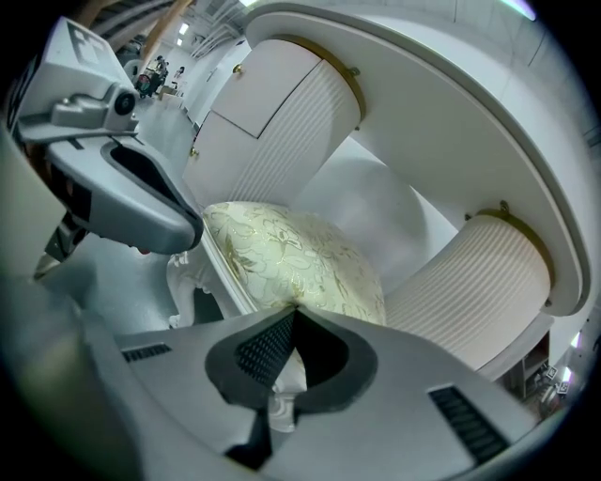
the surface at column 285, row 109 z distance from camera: 9.1 in
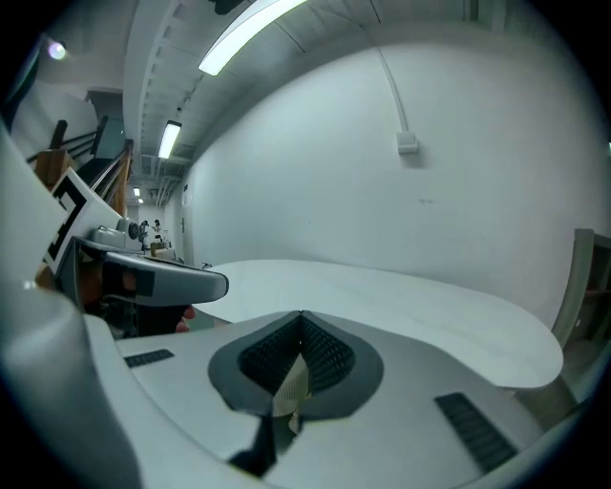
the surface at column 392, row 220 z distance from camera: 21.9 in
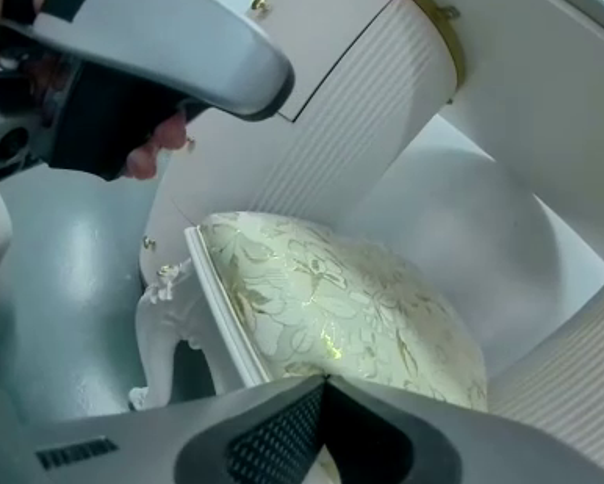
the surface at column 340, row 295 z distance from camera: 5.5 in
